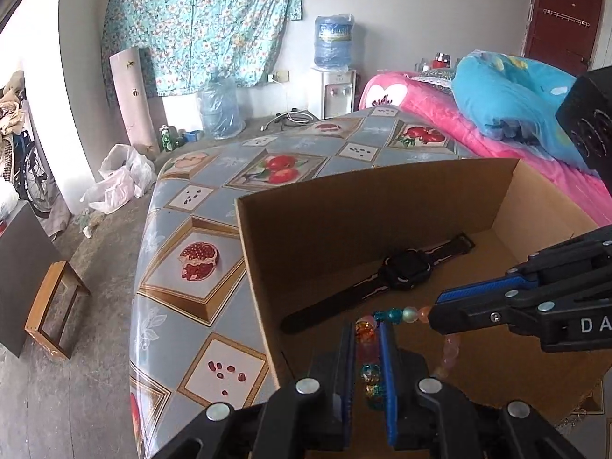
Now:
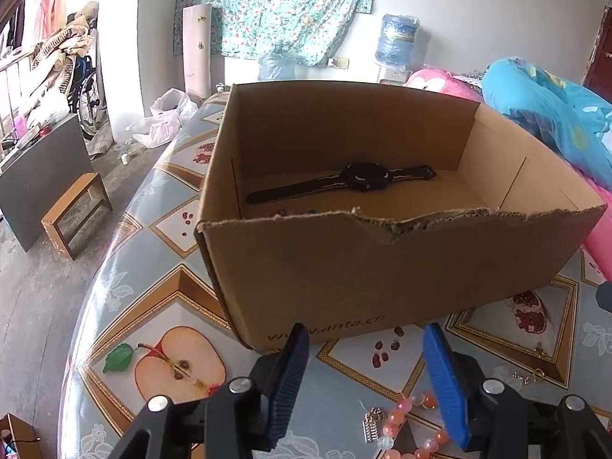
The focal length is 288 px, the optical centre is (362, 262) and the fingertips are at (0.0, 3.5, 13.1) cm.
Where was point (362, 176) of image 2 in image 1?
[405, 276]
